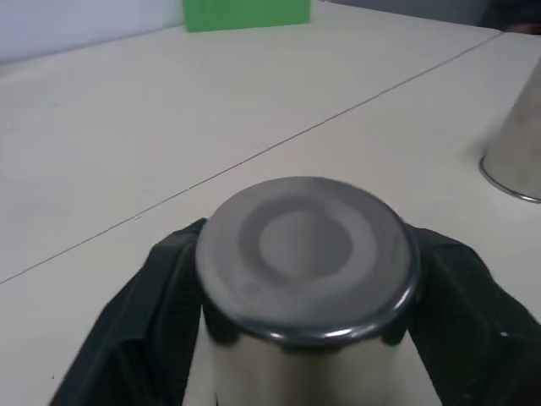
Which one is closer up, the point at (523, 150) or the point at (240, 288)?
I'd say the point at (240, 288).
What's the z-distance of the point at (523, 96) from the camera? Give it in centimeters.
18.8 centimeters from the camera.
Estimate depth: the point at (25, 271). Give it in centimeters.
I'd say 17.5 centimeters.
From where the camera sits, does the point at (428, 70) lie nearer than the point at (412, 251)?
No
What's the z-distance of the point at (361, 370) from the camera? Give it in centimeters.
I'd estimate 6.6 centimeters.
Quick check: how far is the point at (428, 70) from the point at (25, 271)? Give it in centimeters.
The distance is about 40.8 centimeters.
